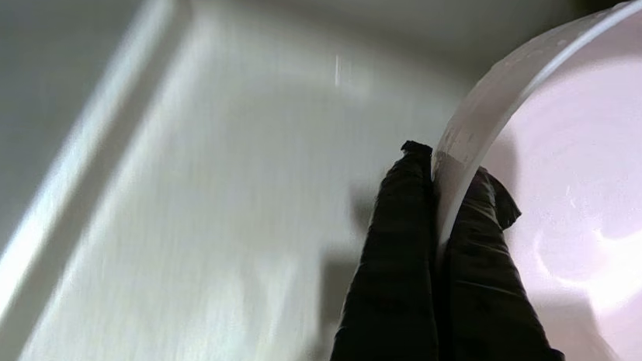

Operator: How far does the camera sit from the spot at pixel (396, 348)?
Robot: 7.4 centimeters.
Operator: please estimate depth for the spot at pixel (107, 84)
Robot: 36.4 centimeters.
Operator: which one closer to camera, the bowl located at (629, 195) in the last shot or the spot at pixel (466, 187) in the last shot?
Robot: The spot at pixel (466, 187) in the last shot.
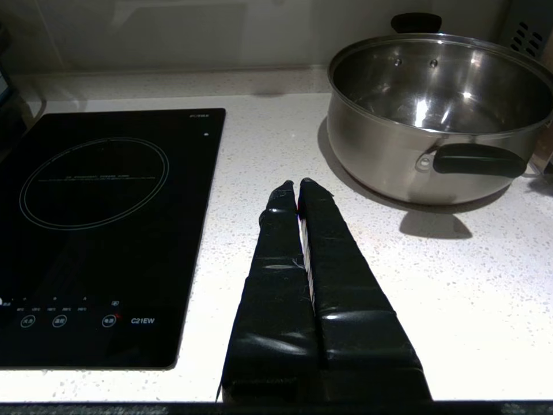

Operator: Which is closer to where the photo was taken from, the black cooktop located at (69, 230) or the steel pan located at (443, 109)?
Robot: The black cooktop.
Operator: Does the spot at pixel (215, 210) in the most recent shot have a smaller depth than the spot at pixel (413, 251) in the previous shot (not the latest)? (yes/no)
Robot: No.
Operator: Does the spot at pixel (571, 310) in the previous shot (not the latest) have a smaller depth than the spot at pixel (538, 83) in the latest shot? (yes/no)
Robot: Yes.
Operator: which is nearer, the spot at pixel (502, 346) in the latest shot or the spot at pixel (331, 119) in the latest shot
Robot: The spot at pixel (502, 346) in the latest shot.
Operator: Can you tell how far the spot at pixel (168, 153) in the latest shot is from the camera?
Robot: 45.7 centimeters.
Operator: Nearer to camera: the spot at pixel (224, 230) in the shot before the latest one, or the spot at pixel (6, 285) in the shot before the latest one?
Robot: The spot at pixel (6, 285) in the shot before the latest one.
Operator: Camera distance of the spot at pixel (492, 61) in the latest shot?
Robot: 41.3 centimeters.
